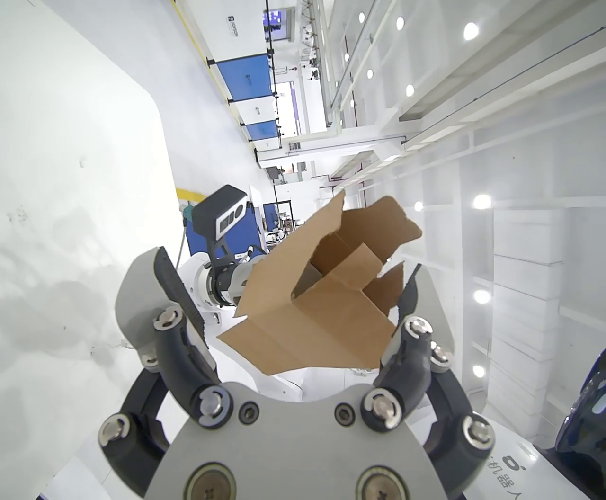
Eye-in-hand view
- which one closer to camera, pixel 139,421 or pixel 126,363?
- pixel 139,421
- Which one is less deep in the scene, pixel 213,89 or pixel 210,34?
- pixel 210,34
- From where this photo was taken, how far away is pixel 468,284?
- 16 ft
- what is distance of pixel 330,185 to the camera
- 24 ft
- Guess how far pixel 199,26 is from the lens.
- 9 ft
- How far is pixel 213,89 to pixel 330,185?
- 14 ft
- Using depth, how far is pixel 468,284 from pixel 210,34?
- 21 ft
